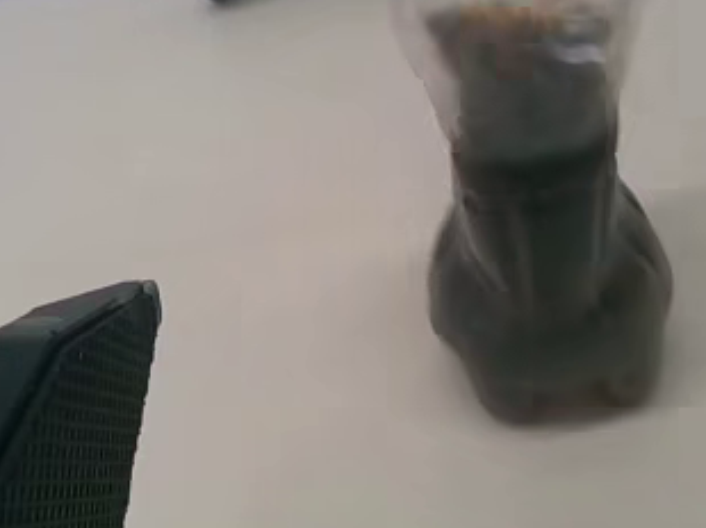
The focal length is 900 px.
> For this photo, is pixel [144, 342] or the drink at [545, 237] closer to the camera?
pixel [144, 342]
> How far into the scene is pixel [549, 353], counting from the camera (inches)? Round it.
7 in
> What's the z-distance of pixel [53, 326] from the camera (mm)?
80 mm
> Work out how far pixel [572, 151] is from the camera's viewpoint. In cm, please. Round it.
16 cm
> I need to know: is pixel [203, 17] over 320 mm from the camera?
yep
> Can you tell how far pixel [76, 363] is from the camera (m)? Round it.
0.08 m
